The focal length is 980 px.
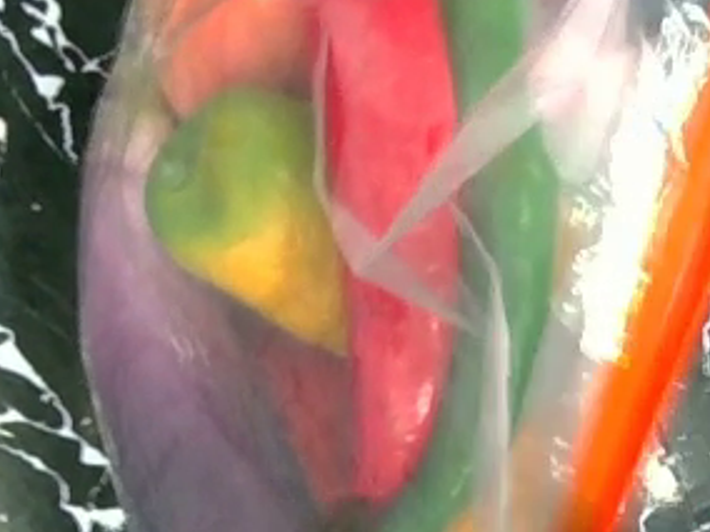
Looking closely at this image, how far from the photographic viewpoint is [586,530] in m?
0.120

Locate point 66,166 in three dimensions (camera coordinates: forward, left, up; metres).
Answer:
(0.336, 0.092, 0.031)

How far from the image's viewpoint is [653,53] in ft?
0.380

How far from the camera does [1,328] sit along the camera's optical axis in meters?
0.327

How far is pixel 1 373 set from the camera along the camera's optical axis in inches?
12.84

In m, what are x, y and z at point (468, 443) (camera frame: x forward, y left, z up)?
(0.130, -0.015, -0.024)

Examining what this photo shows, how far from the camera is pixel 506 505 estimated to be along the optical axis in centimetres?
12.4

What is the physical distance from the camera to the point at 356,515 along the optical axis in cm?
13.4

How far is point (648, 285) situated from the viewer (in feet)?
0.376

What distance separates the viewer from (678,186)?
11.3 centimetres

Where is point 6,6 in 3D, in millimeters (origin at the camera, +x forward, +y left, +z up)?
(334, 107, 80)

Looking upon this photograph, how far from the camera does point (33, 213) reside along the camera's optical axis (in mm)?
332
